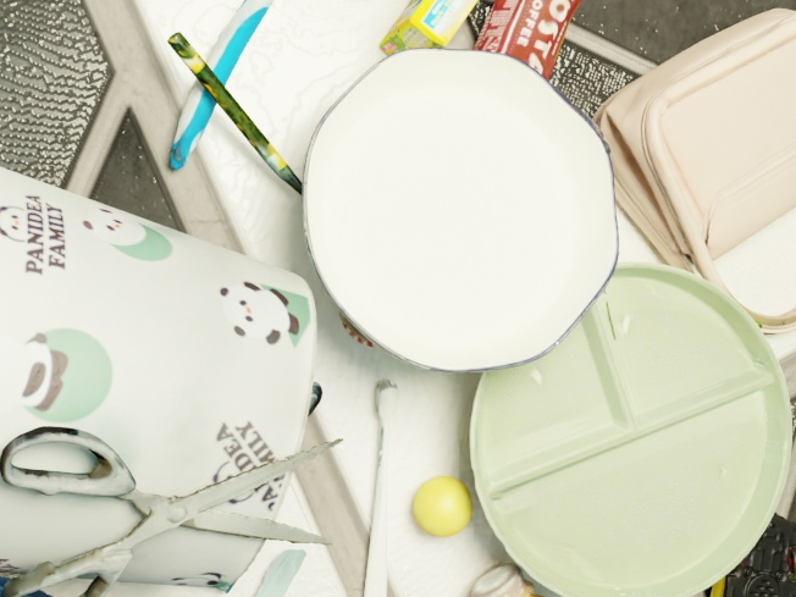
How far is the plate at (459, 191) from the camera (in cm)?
70.0
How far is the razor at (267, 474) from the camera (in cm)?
72.7
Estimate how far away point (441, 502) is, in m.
0.735
